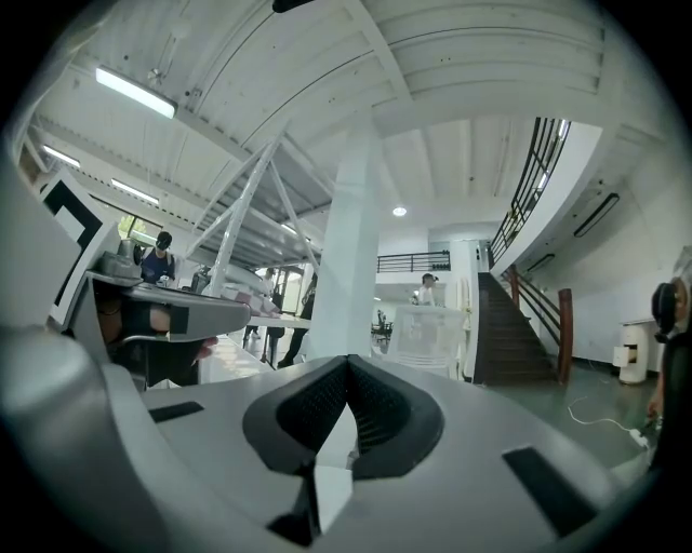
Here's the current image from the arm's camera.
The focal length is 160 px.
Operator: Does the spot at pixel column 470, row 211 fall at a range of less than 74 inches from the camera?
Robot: No.
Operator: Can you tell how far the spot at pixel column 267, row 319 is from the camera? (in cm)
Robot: In camera coordinates, the spot at pixel column 267, row 319 has a depth of 63.8 centimetres.
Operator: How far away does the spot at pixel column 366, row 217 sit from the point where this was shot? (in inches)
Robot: The spot at pixel column 366, row 217 has a depth from the camera of 32.1 inches.
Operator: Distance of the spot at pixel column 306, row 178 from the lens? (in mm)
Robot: The camera sees the spot at pixel column 306, row 178 at a depth of 898 millimetres.
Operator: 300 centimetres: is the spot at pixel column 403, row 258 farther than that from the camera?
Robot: Yes.
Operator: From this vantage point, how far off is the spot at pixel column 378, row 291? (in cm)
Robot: Along the camera's viewing axis, the spot at pixel column 378, row 291 is 629.6 centimetres out.
